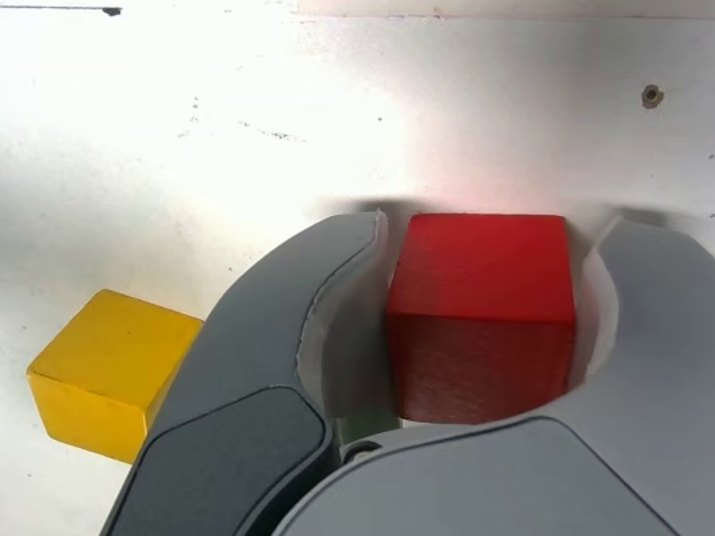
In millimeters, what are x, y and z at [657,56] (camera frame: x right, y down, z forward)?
(62, -44, 106)

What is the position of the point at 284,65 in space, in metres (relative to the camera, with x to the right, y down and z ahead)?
(-0.017, -0.048, 0.127)

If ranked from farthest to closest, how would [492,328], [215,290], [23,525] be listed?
[23,525] → [215,290] → [492,328]

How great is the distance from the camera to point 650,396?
64 mm

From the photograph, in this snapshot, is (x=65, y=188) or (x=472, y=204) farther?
(x=65, y=188)

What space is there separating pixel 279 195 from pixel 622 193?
0.298ft

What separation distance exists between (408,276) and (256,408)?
0.184 ft

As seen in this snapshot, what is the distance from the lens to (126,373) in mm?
174

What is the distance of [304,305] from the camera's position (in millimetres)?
92

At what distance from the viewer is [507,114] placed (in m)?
0.121

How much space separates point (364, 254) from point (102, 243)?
0.116 metres

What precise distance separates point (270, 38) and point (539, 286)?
0.274 ft

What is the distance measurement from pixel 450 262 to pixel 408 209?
27 millimetres

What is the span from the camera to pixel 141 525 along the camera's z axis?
63mm

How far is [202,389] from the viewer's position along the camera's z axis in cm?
7.9

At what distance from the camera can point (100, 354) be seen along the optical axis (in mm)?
177

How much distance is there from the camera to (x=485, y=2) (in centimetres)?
10.8

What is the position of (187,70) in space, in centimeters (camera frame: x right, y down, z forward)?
(-4.3, -4.9, 13.3)

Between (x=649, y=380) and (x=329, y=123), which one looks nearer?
(x=649, y=380)

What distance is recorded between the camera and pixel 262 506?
2.45 inches

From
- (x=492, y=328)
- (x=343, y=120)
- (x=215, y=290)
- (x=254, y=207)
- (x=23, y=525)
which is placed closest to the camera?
(x=492, y=328)

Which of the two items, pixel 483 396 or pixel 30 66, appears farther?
pixel 30 66

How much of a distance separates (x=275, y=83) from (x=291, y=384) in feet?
0.270
